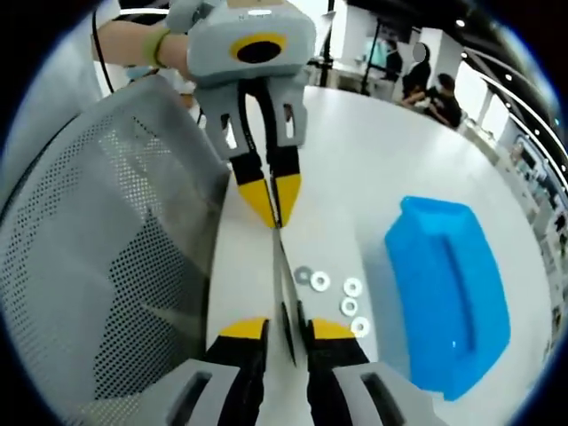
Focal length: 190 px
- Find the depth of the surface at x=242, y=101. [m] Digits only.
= 0.119
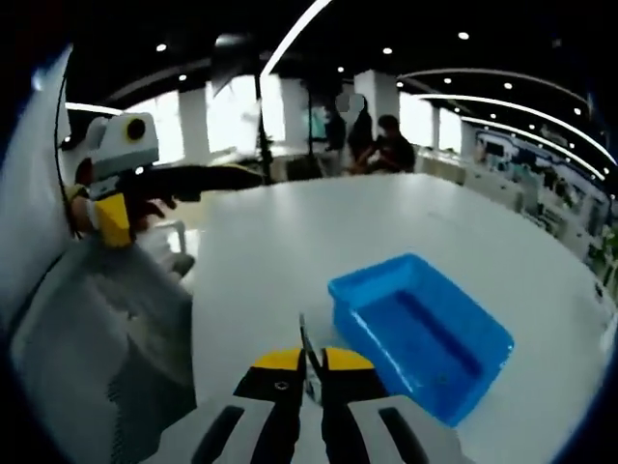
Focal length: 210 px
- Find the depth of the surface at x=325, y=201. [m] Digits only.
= 0.562
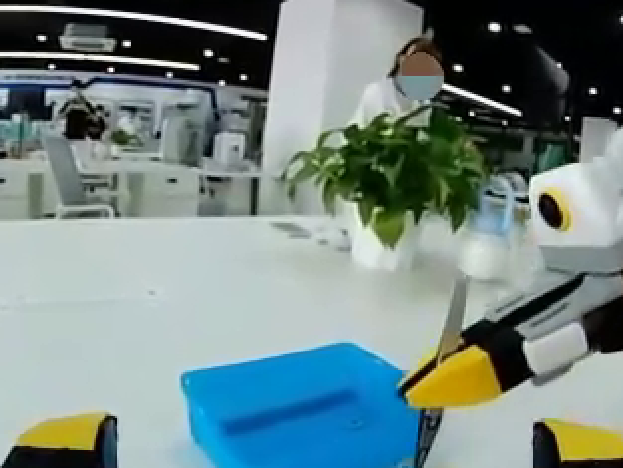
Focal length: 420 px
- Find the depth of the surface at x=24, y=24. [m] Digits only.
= 3.882
